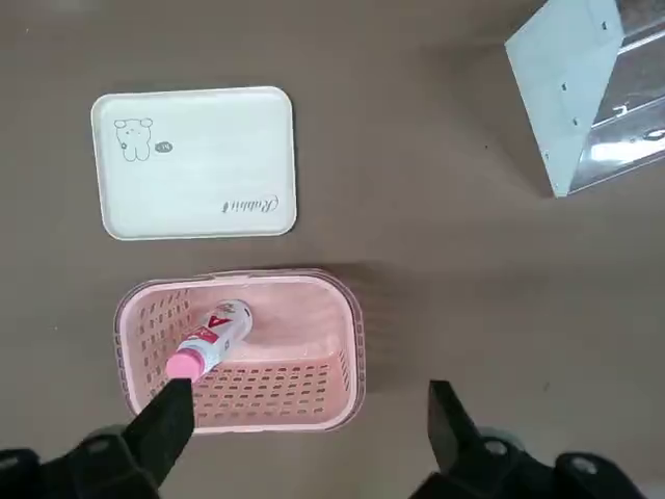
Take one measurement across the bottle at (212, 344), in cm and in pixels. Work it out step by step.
True span ≈ 5.3 cm
Opposite edges: (195, 328), (225, 357)
Apparent span = √((225 − 195)² + (357 − 328)²) = 42 px
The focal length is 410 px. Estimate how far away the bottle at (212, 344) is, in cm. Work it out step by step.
Distance from the camera = focal length × true span / apparent span = 410 × 5.3 / 42 = 51.7 cm
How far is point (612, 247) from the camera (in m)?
0.612
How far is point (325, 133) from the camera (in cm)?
60.6
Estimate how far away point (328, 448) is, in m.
0.677
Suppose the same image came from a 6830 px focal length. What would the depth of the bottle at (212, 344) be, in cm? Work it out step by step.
Distance from the camera = focal length × true span / apparent span = 6830 × 5.3 / 42 = 861.9 cm
